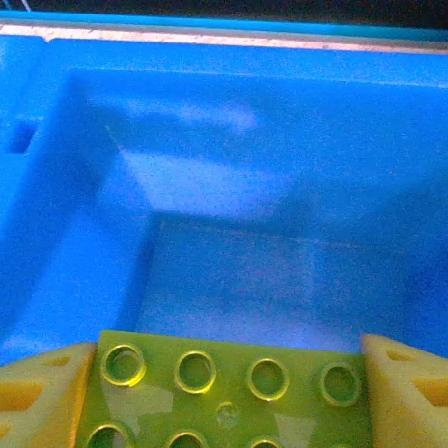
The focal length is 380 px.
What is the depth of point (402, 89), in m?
0.098
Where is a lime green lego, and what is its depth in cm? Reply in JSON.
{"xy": [162, 392], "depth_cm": 8.1}
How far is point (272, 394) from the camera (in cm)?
7.9
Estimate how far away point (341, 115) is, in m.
0.111
